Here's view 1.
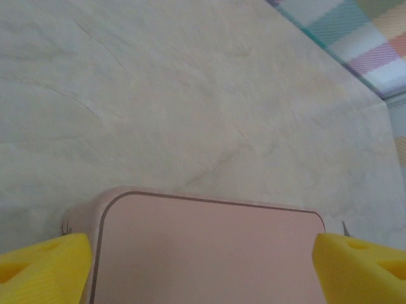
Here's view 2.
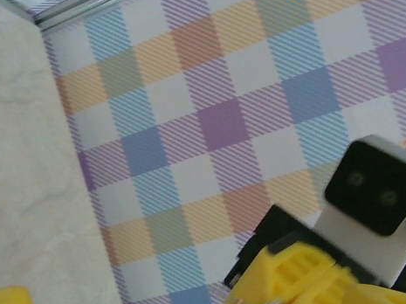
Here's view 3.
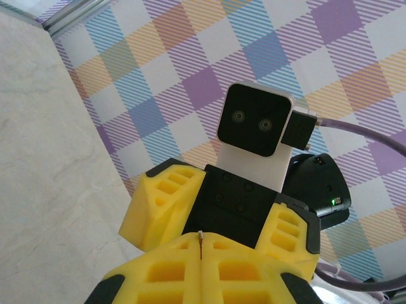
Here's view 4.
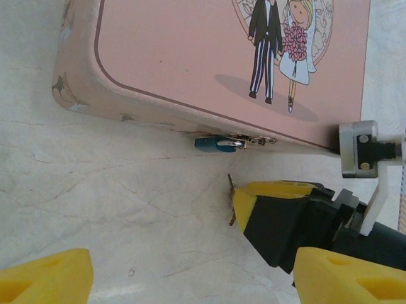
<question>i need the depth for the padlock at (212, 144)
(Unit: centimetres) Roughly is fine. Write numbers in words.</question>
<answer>twenty-two centimetres</answer>
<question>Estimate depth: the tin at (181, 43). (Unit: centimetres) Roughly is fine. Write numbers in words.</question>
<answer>thirteen centimetres</answer>
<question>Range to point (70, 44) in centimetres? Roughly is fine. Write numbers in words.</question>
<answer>thirteen centimetres</answer>
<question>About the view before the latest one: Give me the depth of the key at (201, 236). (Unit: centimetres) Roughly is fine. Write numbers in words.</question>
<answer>nine centimetres</answer>
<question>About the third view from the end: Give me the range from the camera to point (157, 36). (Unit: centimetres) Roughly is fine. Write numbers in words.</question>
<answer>seventy-three centimetres</answer>
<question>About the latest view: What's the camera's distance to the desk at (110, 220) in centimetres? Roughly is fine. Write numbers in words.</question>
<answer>twenty centimetres</answer>
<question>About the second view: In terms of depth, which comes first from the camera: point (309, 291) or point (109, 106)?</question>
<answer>point (309, 291)</answer>
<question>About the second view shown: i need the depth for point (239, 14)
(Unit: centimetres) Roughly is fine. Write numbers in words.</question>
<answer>seventy centimetres</answer>
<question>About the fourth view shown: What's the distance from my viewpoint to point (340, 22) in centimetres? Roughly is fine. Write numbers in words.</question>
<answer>twenty-three centimetres</answer>
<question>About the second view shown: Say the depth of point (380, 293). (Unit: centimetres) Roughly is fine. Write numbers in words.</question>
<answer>eight centimetres</answer>
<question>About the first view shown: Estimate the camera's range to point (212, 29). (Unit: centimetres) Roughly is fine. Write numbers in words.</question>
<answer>thirty-one centimetres</answer>
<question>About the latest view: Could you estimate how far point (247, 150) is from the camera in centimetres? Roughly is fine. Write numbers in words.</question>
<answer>twenty-nine centimetres</answer>
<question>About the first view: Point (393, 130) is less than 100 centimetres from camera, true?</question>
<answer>yes</answer>
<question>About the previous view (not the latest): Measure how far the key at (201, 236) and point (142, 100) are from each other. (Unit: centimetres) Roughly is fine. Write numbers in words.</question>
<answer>sixty-five centimetres</answer>
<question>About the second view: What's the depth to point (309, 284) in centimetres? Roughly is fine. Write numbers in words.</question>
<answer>fifteen centimetres</answer>
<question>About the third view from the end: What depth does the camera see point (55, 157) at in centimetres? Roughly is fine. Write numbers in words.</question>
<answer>sixty-one centimetres</answer>
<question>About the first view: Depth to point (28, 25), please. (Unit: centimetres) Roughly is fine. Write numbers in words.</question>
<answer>eighteen centimetres</answer>
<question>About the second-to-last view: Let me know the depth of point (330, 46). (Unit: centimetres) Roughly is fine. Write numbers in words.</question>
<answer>fifty-nine centimetres</answer>
